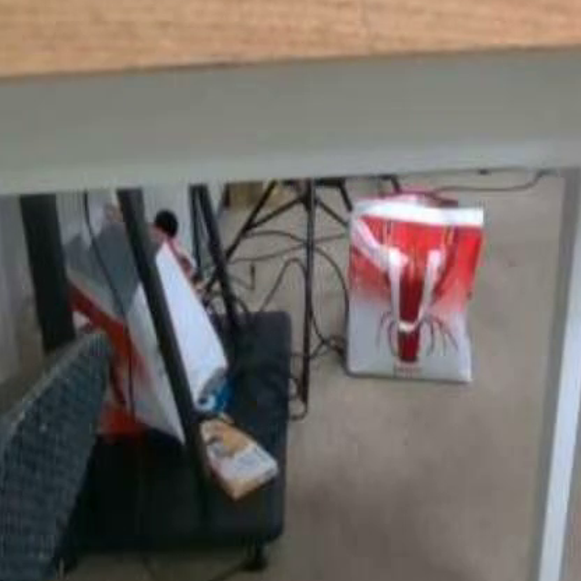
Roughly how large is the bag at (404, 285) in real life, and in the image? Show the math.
Physical size ~ 26.8 cm
Edges: (350, 281), (471, 290)
Apparent size = sqrt((471 - 350)**2 + (290 - 281)**2) = 121 px
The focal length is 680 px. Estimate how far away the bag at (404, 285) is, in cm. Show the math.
Depth = focal length * physical size / apparent size = 680 * 26.8 / 121 = 150.6 cm
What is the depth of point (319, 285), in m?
1.980
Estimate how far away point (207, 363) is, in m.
1.238
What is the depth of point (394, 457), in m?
1.356
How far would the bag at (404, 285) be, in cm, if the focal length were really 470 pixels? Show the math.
Depth = focal length * physical size / apparent size = 470 * 26.8 / 121 = 104.1 cm
